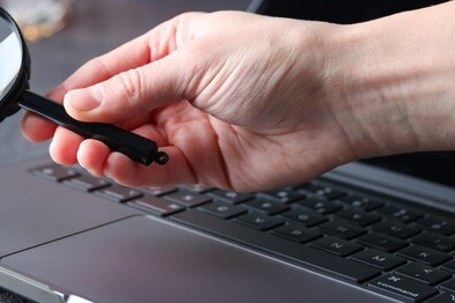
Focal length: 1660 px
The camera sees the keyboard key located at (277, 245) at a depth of 68.4 cm.
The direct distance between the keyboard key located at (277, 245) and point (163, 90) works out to 8.0 cm.
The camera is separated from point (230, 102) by 70.1 cm.
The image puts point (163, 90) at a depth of 69.5 cm.
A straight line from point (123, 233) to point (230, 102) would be 7.1 cm long.
